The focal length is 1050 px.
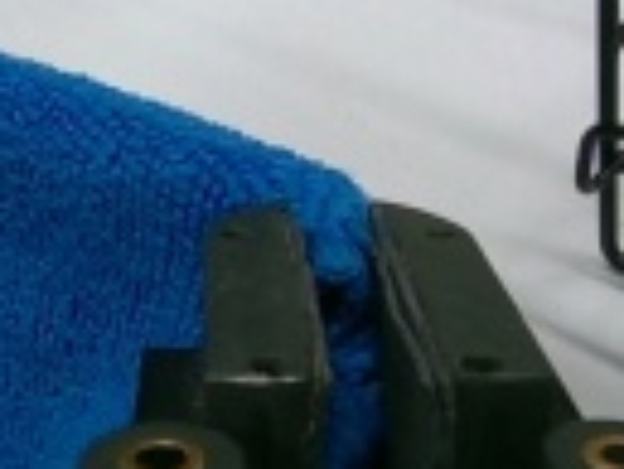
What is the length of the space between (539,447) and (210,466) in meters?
0.023

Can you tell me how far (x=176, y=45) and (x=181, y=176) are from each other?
25.5cm

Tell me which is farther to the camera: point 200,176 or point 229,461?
point 200,176

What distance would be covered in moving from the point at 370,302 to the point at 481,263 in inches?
0.45

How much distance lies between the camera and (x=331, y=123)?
32.8 centimetres

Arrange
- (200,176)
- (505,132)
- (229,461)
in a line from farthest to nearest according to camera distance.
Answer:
(505,132) > (200,176) > (229,461)

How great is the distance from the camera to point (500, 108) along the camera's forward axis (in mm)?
319

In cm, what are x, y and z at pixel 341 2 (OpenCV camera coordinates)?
(1.0, -8.3, 37.7)

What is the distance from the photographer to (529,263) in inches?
10.75

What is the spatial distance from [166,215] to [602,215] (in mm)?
153

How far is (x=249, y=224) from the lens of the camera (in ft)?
0.358

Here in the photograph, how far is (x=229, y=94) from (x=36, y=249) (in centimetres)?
20.8

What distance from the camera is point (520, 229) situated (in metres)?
0.282

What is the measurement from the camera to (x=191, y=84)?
35.5cm

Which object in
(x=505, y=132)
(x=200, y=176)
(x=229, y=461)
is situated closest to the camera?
(x=229, y=461)

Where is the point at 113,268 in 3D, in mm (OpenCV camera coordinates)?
(-26, 4, 137)

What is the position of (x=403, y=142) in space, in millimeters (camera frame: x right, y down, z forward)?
(27, -27, 316)

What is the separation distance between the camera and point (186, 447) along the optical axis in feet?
0.235

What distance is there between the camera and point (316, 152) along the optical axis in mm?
319

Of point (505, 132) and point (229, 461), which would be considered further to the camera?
point (505, 132)

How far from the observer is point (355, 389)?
3.73 inches

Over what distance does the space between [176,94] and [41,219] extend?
0.213 m
